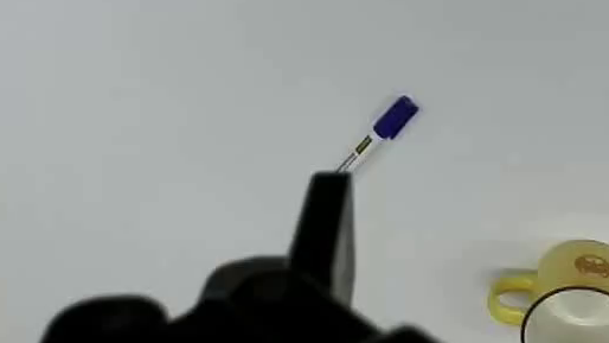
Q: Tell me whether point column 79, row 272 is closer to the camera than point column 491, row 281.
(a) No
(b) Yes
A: a
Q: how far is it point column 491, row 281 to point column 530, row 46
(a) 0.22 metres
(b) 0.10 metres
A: a
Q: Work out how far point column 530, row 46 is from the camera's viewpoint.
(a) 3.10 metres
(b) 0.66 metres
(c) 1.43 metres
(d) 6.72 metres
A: b
